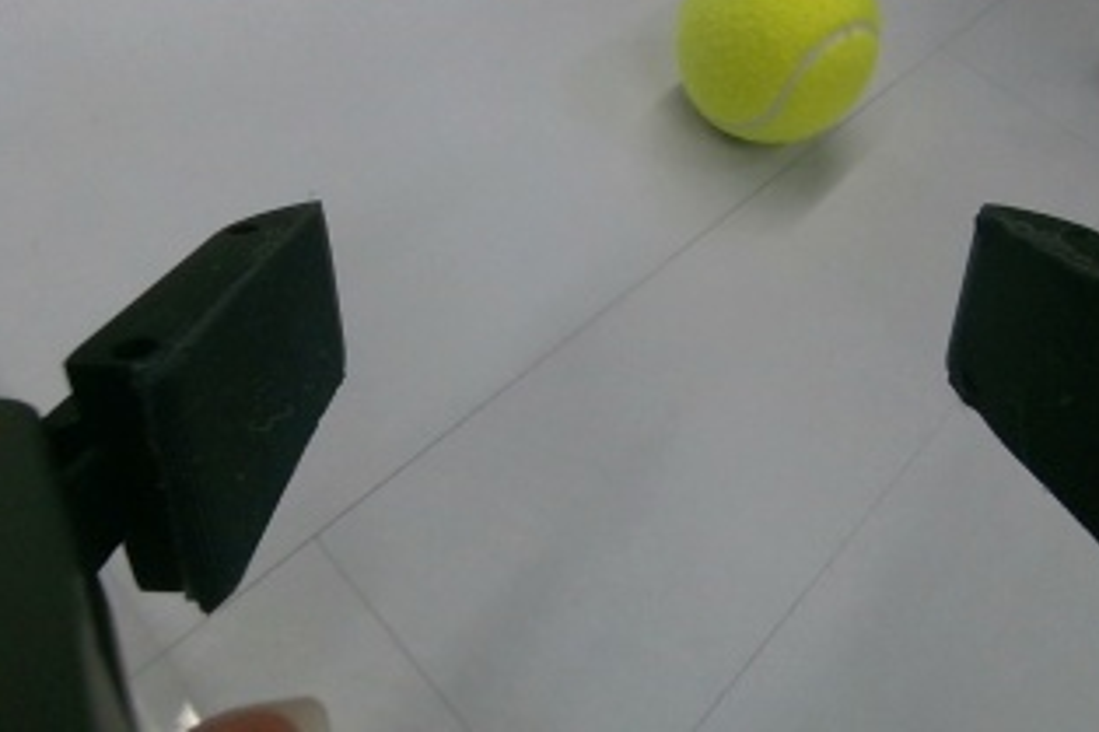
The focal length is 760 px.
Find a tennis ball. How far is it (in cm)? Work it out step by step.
Pixel: (775, 36)
Opposite edges: (677, 38), (880, 38)
Size in pixels = 880 - 677 = 203 px
Real size: about 6.3 cm
Depth = focal length * real size / size in pixels = 760 * 6.3 / 203 = 23.6 cm
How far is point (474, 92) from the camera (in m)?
0.264
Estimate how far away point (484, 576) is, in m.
0.175
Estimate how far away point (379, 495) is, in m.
0.181
